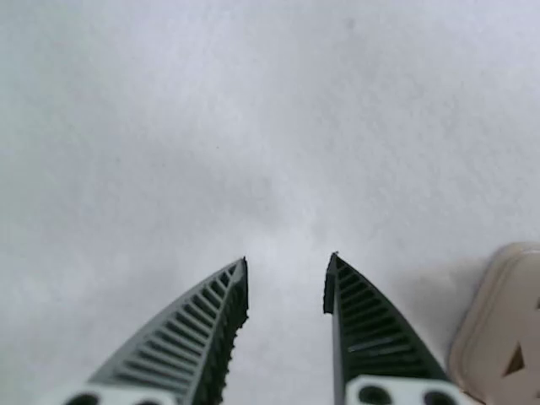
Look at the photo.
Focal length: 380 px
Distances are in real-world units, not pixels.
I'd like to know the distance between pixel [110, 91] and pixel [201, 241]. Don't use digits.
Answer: Nine centimetres.
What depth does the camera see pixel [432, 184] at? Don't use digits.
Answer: Eighteen centimetres.
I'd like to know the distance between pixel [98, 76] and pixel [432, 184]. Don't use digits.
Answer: Seventeen centimetres.
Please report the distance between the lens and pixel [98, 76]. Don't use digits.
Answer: Nineteen centimetres.
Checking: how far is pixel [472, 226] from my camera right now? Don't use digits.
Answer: Eighteen centimetres.
